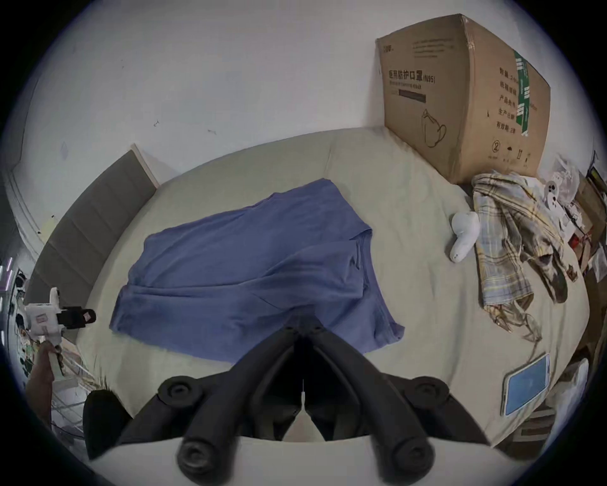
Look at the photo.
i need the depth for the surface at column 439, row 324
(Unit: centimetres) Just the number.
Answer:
19.0
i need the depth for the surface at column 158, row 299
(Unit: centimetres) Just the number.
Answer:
30.5
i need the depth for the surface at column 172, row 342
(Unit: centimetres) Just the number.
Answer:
24.1
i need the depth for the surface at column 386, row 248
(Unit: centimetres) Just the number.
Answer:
29.2
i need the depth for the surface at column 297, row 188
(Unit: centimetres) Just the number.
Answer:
41.4
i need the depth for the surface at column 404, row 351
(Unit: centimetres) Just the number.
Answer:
18.4
